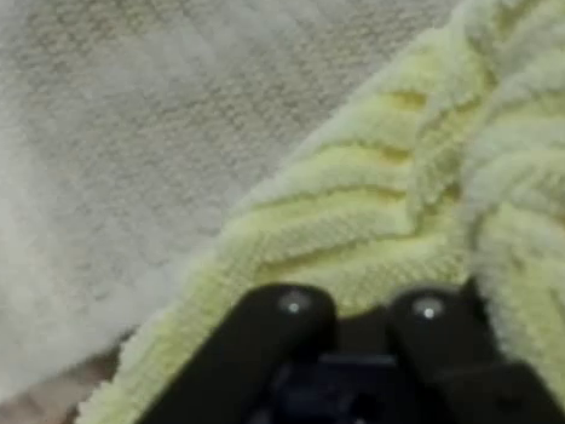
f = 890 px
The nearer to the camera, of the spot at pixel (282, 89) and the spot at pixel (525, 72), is the spot at pixel (525, 72).
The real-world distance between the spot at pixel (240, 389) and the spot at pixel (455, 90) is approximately 6.8 cm.
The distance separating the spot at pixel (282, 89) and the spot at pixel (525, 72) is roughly 7.4 cm.
